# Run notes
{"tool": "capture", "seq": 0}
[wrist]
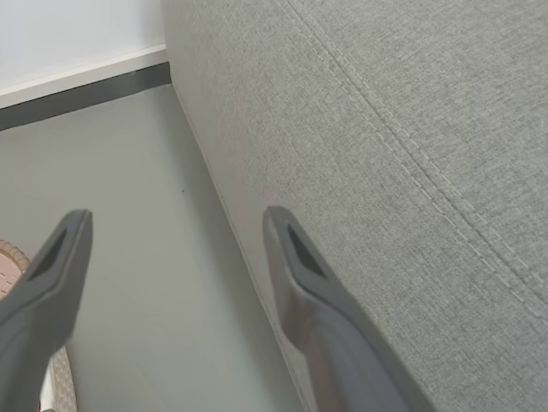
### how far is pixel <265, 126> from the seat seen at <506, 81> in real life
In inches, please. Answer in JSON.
{"value_in": 5.0}

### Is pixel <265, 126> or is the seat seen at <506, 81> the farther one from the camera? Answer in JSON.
{"value": "pixel <265, 126>"}

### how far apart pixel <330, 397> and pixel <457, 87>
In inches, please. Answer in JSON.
{"value_in": 6.6}

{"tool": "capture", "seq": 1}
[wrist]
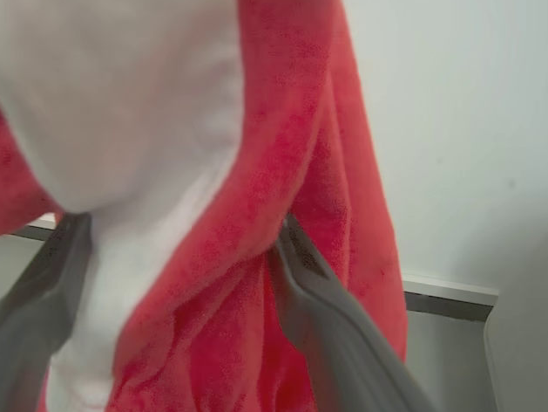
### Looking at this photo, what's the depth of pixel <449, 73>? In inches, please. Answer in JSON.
{"value_in": 21.7}

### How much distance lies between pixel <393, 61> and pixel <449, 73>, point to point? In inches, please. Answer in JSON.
{"value_in": 2.6}

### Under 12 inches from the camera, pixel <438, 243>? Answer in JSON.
{"value": false}

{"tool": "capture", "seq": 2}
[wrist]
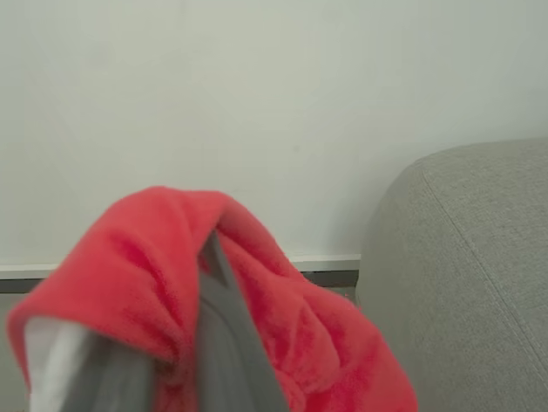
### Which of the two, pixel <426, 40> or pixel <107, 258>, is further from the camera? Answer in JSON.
{"value": "pixel <426, 40>"}

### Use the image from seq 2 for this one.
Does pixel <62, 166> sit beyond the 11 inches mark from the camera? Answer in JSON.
{"value": true}

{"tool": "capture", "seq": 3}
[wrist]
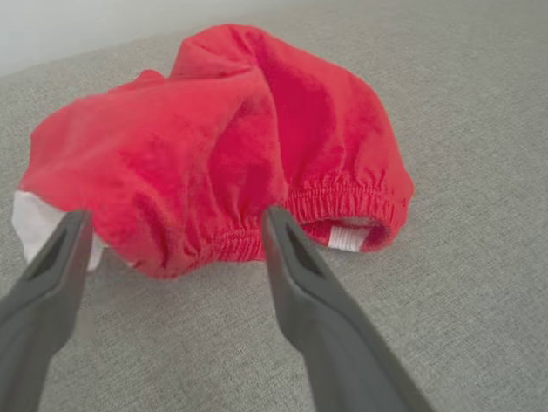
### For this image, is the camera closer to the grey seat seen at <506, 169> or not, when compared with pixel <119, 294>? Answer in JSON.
{"value": false}

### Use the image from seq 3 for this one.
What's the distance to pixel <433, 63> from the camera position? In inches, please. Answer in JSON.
{"value_in": 15.0}

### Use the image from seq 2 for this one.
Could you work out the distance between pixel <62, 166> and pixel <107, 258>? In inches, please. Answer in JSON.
{"value_in": 25.0}

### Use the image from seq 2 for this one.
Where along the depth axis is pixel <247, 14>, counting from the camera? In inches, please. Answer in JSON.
{"value_in": 21.4}

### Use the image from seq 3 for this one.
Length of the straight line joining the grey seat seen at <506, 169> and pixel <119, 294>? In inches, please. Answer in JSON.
{"value_in": 10.3}

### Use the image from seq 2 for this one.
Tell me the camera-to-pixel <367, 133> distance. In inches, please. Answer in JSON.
{"value_in": 25.5}

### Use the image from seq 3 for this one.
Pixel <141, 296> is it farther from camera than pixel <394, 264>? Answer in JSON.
{"value": false}

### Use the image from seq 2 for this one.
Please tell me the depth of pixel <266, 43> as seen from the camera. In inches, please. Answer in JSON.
{"value_in": 22.3}

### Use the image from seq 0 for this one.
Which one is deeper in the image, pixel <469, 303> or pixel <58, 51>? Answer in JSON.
{"value": "pixel <58, 51>"}

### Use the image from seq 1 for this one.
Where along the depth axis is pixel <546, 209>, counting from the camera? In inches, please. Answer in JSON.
{"value_in": 24.7}

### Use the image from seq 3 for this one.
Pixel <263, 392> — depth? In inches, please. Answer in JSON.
{"value_in": 7.4}

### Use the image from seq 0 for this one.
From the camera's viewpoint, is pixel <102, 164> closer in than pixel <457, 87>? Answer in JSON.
{"value": false}

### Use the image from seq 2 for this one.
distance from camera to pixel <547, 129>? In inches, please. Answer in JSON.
{"value_in": 26.2}

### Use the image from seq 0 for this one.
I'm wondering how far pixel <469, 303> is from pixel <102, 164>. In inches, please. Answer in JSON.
{"value_in": 21.2}

